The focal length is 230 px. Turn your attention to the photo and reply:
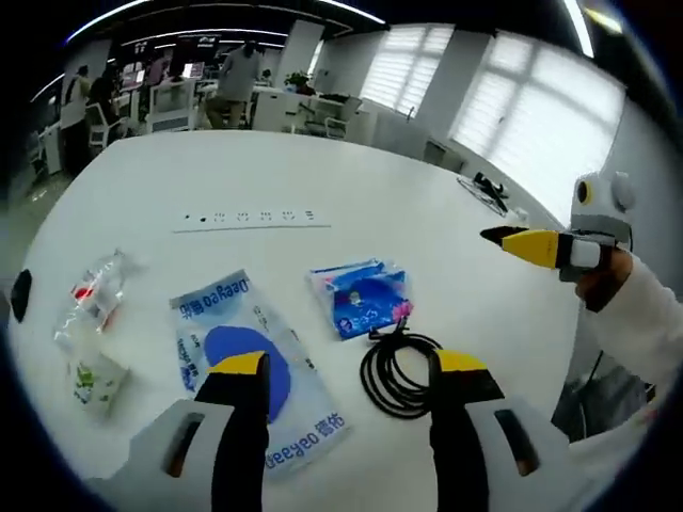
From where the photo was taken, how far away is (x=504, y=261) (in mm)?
596

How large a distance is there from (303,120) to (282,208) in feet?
10.152

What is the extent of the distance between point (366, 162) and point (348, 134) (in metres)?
2.328

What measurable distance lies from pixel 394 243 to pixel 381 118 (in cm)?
135.2

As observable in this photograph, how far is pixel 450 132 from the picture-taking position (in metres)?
2.265

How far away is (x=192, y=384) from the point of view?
15.3 cm

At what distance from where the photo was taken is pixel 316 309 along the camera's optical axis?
280mm

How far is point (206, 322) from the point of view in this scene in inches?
8.02

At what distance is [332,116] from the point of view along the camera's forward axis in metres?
2.805

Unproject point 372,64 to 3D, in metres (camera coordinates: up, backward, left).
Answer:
(3.749, -3.267, -0.468)

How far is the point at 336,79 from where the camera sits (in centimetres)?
429.5

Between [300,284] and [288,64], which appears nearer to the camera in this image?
[300,284]

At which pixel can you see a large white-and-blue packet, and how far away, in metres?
[286, 357], 0.211 metres

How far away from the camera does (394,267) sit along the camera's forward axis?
1.223ft

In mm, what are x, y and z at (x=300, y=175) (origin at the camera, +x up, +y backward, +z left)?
(200, -540, 124)

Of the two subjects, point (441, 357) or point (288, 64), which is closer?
point (441, 357)

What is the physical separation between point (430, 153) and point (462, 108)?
1.059 meters

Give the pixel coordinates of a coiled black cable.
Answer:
[397, 373]

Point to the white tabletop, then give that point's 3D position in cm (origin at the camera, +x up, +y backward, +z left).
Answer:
(320, 171), at (23.1, -59.6, 7.9)

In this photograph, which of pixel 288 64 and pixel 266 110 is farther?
pixel 288 64
